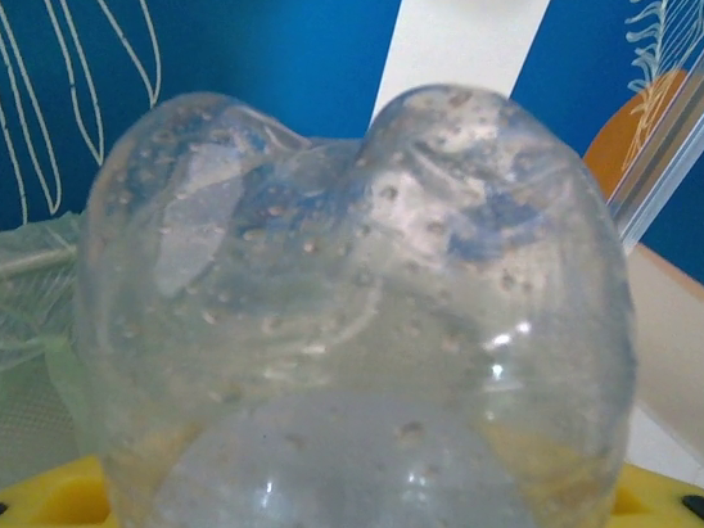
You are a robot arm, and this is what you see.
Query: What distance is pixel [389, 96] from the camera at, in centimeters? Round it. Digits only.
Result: 31
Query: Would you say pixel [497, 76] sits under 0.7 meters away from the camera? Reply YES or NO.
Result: YES
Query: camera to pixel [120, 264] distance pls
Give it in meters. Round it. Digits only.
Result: 0.15
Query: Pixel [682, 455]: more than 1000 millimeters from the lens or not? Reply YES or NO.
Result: NO
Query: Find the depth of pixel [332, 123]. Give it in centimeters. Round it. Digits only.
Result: 30
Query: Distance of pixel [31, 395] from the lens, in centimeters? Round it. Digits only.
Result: 18
